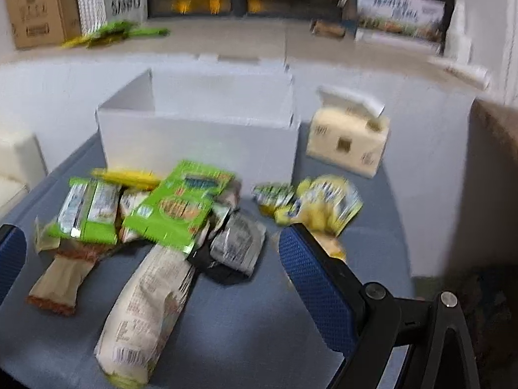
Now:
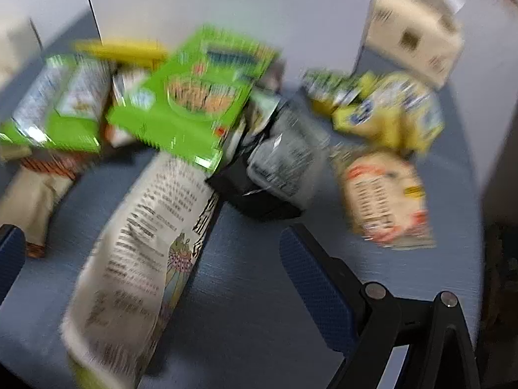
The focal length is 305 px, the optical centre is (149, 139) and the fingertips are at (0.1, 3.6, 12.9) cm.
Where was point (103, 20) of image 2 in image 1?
[111, 154]
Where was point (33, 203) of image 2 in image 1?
[66, 279]
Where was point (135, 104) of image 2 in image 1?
[139, 214]
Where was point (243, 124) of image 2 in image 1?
[208, 224]
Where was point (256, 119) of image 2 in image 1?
[216, 221]
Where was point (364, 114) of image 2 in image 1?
[296, 210]
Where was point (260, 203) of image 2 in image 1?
[221, 272]
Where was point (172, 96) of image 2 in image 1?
[162, 209]
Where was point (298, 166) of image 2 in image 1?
[242, 246]
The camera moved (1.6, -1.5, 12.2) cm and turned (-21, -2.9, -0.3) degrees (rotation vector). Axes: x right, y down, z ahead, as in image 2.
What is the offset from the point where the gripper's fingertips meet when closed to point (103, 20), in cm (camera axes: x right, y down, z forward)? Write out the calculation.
Same point in image 1: (111, 154)
Lens distortion: too large to triangulate
Depth by eye ≈ 32.4 cm
Right of the camera ≈ -5.2 cm
Down from the camera ≈ -13.6 cm
From the fingertips = (right, down, depth) - fingertips = (-5.2, -13.6, 32.4) - (0.1, 3.6, 12.9) = (-5.3, -17.2, 19.5) cm
Between the fingers? no
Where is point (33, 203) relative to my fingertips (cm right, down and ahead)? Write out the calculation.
Same point in image 1: (66, 279)
Lens distortion: noticeable, but triangulation still works here
Corrected for the turn = (66, 279) rotated by (21, 2.9, 0.3) degrees = (89, 157)
Parallax in x = 89 - 33 = 56 px
Pixels from centre = 89 - 149 = -60 px
Depth = (focal length * move right - pixels from centre * move ahead) / parallax = (305 * 1.6 - (-60) * 12.2) / 56 = (488 - (-732)) / 56 = 1220 / 56 = 21.8 cm
Right of the camera ≈ -8.9 cm
Down from the camera ≈ 4.9 cm
From the fingertips = (right, down, depth) - fingertips = (-8.9, 4.9, 21.8) - (0.1, 3.6, 12.9) = (-9.0, 1.3, 8.9) cm
Between the fingers? no
